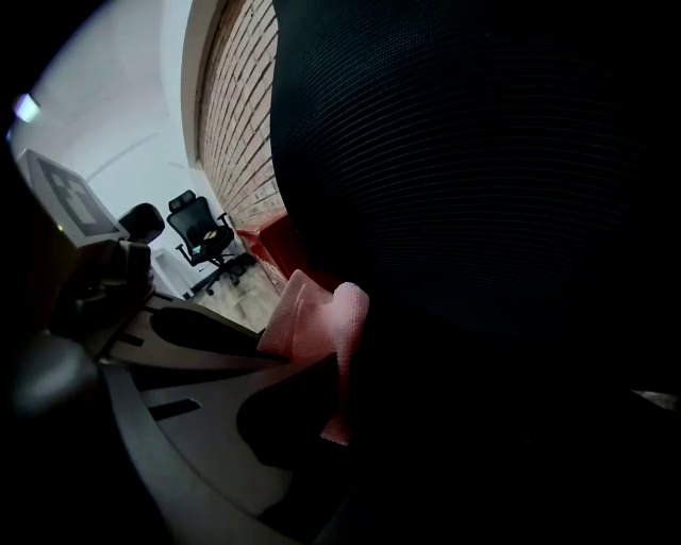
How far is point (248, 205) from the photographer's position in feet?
2.96

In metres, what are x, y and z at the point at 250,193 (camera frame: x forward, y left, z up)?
(0.763, 0.504, 0.441)

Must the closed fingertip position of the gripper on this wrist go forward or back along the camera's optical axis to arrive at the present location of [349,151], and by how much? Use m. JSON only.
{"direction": "back", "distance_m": 0.024}

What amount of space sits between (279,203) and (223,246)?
130.9 centimetres

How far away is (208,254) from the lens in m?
1.33

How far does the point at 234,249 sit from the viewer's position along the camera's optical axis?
194.0 cm

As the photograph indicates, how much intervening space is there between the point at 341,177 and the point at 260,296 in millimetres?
1275

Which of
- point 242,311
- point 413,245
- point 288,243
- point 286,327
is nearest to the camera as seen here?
point 413,245

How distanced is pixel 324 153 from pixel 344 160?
0.054 feet

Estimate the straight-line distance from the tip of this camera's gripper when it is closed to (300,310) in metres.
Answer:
0.04

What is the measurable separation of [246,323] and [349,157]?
117.0 centimetres

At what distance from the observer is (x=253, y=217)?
0.95m

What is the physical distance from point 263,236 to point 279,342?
225 millimetres

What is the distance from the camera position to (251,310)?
1064 millimetres

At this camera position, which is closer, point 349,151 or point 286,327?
point 349,151

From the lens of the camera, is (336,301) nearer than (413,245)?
No

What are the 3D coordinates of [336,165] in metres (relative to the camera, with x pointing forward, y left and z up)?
(0.093, 0.003, 0.070)

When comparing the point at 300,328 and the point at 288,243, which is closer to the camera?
the point at 300,328

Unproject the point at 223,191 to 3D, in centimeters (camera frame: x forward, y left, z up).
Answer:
(116.3, 106.3, 74.0)

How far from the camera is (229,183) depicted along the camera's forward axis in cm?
94.1

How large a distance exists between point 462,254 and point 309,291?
0.12m

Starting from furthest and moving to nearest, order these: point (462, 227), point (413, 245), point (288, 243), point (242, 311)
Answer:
point (242, 311) → point (288, 243) → point (413, 245) → point (462, 227)

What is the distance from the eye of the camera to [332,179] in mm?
103

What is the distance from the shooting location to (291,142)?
0.324 ft

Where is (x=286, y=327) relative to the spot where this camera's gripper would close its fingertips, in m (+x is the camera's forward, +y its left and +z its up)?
(0.016, 0.038, 0.009)

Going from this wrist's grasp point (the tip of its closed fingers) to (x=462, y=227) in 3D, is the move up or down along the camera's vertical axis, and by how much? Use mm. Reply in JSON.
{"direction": "up", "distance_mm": 77}

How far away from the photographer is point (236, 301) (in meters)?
1.24
